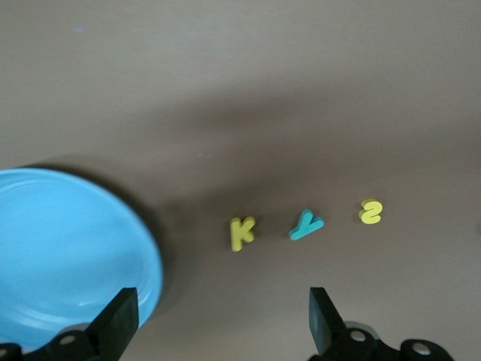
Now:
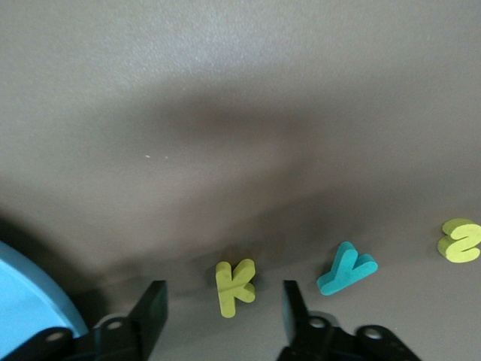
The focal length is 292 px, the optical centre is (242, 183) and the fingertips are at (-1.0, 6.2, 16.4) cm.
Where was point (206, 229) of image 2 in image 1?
[227, 197]
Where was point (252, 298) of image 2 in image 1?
[252, 239]
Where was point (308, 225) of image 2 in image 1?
[285, 197]
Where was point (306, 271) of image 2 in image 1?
[283, 225]
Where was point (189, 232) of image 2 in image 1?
[216, 194]
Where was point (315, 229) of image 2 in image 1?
[289, 200]
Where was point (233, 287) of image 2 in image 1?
[240, 232]
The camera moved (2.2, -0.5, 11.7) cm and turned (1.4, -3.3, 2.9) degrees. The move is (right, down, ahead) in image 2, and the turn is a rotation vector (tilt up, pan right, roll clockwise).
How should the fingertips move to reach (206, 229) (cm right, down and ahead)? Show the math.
In image 1: (227, 197)
Lens distortion: small
Without the rotation = (227, 197) rotated by (-1.4, 3.3, -2.9) degrees = (245, 204)
Disparity in x = 245 − 206 = 39 px
Pixels from centre = 245 − 242 = 3 px
Depth = (focal length × move right − pixels from centre × move ahead) ÷ disparity = (292 × 2.2 − 3 × 11.7) ÷ 39 = (642.4 − 35.1) ÷ 39 = 607.3 ÷ 39 = 15.6 cm
Right of the camera = (x − centre x) × depth ÷ focal length = (206 − 242) × 15.6 ÷ 292 = -1.9 cm
Down from the camera = (y − centre y) × depth ÷ focal length = (229 − 183) × 15.6 ÷ 292 = 2.5 cm
Offset = (right, down, depth) − fingertips = (-1.9, 2.5, 15.6) − (-1.0, 6.2, 16.4) = (-0.9, -3.7, -0.8) cm
If I closed now, would that point be between the fingertips? no
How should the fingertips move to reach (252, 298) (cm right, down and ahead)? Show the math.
In image 1: (252, 239)
Lens distortion: small
Without the rotation = (252, 239) rotated by (-1.4, 3.3, -2.9) degrees = (272, 246)
Disparity in y = 246 − 298 = -52 px
Pixels from centre = 246 − 183 = 63 px
Depth = (focal length × move down − pixels from centre × move ahead) ÷ disparity = (292 × (-0.5) − 63 × 11.7) ÷ (-52) = (-146 − 737.1) ÷ (-52) = -883.1 ÷ (-52) = 17.0 cm
Right of the camera = (x − centre x) × depth ÷ focal length = (252 − 242) × 17.0 ÷ 292 = 0.6 cm
Down from the camera = (y − centre y) × depth ÷ focal length = (298 − 183) × 17.0 ÷ 292 = 6.7 cm
Offset = (right, down, depth) − fingertips = (0.6, 6.7, 17.0) − (-1.0, 6.2, 16.4) = (1.6, 0.5, 0.6) cm
If I closed now, would that point be between the fingertips? maybe
